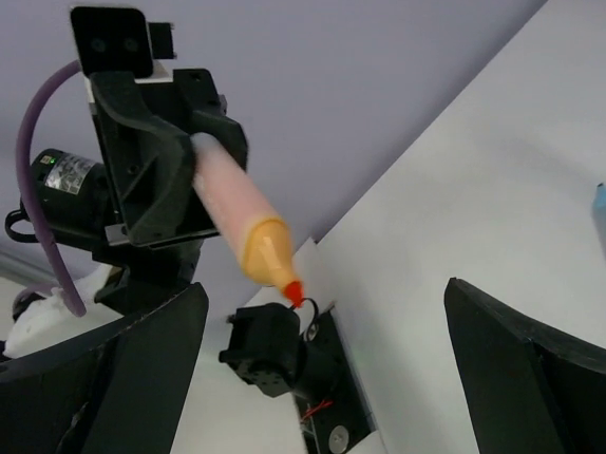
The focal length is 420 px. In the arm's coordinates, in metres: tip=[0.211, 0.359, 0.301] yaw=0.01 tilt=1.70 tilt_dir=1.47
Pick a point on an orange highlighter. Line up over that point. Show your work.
Orange highlighter: pixel (257, 233)
Going straight down, the gripper lands at: (325, 291)
Gap right in the picture ≈ 0.008 m, after correcting for the viewing angle (in raw pixels, the point is left of the landing spot)
Gap up in the picture ≈ -0.007 m, after correcting for the viewing angle (in raw pixels, the point is above the landing spot)
Picture right, in the arm's axes = (cos(yaw), sin(yaw)) = (cos(0.01), sin(0.01)) = (1.000, 0.010)
Picture up, in the arm's axes = (-sin(yaw), cos(yaw)) = (-0.010, 1.000)
Move = gap right × picture right + gap up × picture up = 0.008 × (1.000, 0.010) + (-0.007) × (-0.010, 1.000) = (0.008, -0.007) m
New position = tip + move = (0.211, 0.359) + (0.008, -0.007) = (0.219, 0.352) m
Distance to move = √(0.008² + (-0.007)²) = 0.011 m
Lined up already (within 0.02 m)? 0.011 < 0.02, so yes
